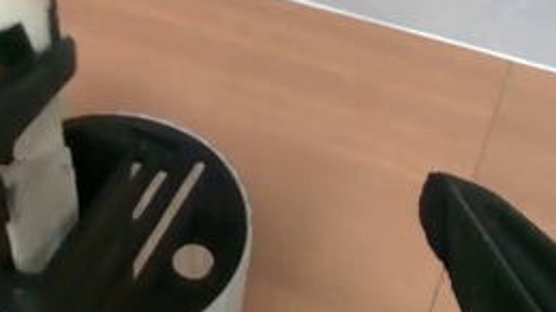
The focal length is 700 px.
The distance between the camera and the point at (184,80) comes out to 740 millimeters.
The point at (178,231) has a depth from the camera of 347 millimeters.
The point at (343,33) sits 770 millimeters from the camera.
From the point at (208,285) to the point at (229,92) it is 420 millimeters.
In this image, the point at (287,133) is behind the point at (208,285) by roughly 364 millimeters.
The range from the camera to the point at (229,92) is 732 millimeters.
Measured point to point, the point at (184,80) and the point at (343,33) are 170 millimeters apart.
